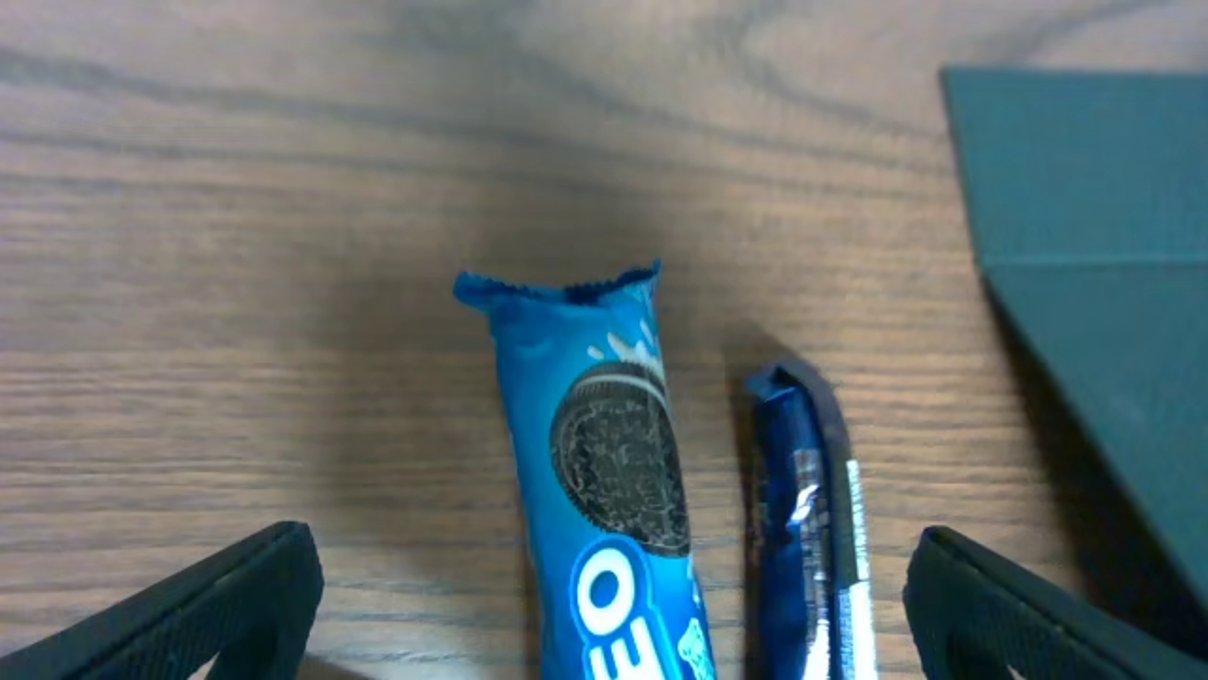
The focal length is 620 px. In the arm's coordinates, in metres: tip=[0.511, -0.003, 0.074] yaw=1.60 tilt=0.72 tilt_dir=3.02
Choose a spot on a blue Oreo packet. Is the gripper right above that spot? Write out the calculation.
Blue Oreo packet: pixel (576, 333)
Going straight down, the gripper lands at: (581, 541)
Gap right in the picture ≈ -0.003 m
Gap up in the picture ≈ 0.046 m
Picture right, in the arm's axes = (cos(yaw), sin(yaw)) = (cos(1.60), sin(1.60)) = (-0.029, 1.000)
Picture up, in the arm's axes = (-sin(yaw), cos(yaw)) = (-1.000, -0.029)
Move = gap right × picture right + gap up × picture up = -0.003 × (-0.029, 1.000) + 0.046 × (-1.000, -0.029) = (-0.046, -0.004) m
New position = tip + move = (0.511, -0.003) + (-0.046, -0.004) = (0.465, -0.007) m
Length of the move = √((-0.046)² + (-0.004)²) = 0.046 m
Lined up (within 0.02 m)? 0.046 ≥ 0.02, so no
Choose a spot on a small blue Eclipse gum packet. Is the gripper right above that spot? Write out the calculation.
Small blue Eclipse gum packet: pixel (812, 544)
Going straight down, the gripper lands at: (581, 541)
Gap right in the picture ≈ 0.059 m
Gap up in the picture ≈ -0.002 m
Picture right, in the arm's axes = (cos(yaw), sin(yaw)) = (cos(1.60), sin(1.60)) = (-0.029, 1.000)
Picture up, in the arm's axes = (-sin(yaw), cos(yaw)) = (-1.000, -0.029)
Move = gap right × picture right + gap up × picture up = 0.059 × (-0.029, 1.000) + (-0.002) × (-1.000, -0.029) = (0.000, 0.059) m
New position = tip + move = (0.511, -0.003) + (0.000, 0.059) = (0.511, 0.056) m
Length of the move = √(0.000² + 0.059²) = 0.059 m
Lined up (within 0.02 m)? 0.059 ≥ 0.02, so no
